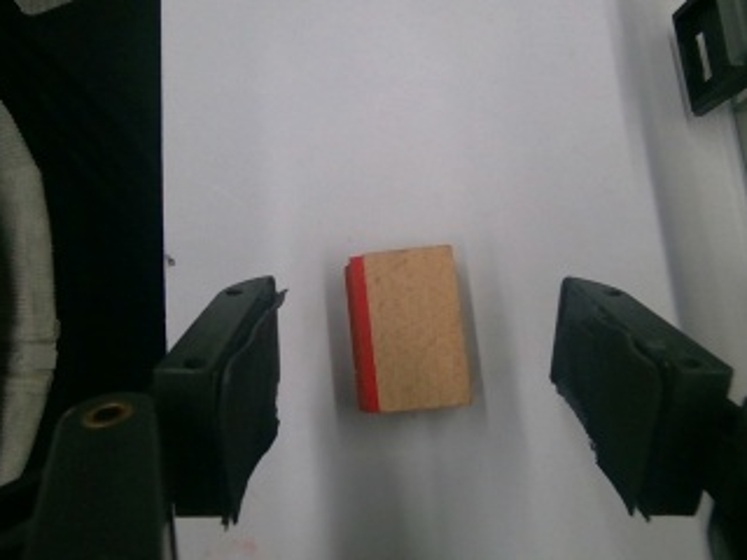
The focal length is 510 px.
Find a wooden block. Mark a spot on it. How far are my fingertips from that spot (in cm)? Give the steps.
Where the fingertips would meet: pixel (415, 309), depth: about 11.2 cm
Wooden block: pixel (402, 283), depth: about 11.2 cm
Ahead = object depth - fingertip depth = 11.2 - 11.2 = 0.0 cm
Right of the fingertips: about -0.3 cm
Down from the fingertips: about -0.6 cm
Distance = sqrt(ahead^2 + right^2 + down^2) = sqrt(0.0^2 + (-0.3)^2 + (-0.6)^2) = 0.7 cm
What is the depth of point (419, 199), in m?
0.132
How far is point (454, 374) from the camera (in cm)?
10.9
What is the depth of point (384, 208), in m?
0.132
